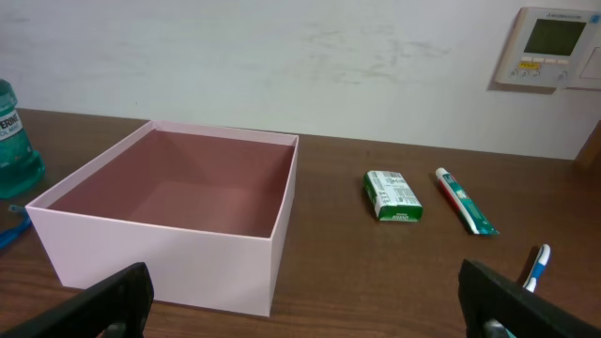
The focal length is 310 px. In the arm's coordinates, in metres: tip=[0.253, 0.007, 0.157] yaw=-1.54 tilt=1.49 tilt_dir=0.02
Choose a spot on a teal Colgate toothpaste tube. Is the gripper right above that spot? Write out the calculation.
Teal Colgate toothpaste tube: at (479, 224)
Going straight down, the gripper lands: below the image
Offset right in the image ≈ 0.245 m
Offset up in the image ≈ 0.239 m
Image right, in the arm's axes = (cos(yaw), sin(yaw)) = (cos(-1.54), sin(-1.54)) = (0.031, -1.000)
Image up, in the arm's axes = (-sin(yaw), cos(yaw)) = (1.000, 0.031)
Move = offset right × image right + offset up × image up = 0.245 × (0.031, -1.000) + 0.239 × (1.000, 0.031) = (0.247, -0.238) m
Goal = tip + move = (0.253, 0.007) + (0.247, -0.238) = (0.500, -0.231) m
Length of the move = √(0.247² + (-0.238)²) = 0.343 m
Lined up (within 0.02 m)? 0.343 ≥ 0.02, so no
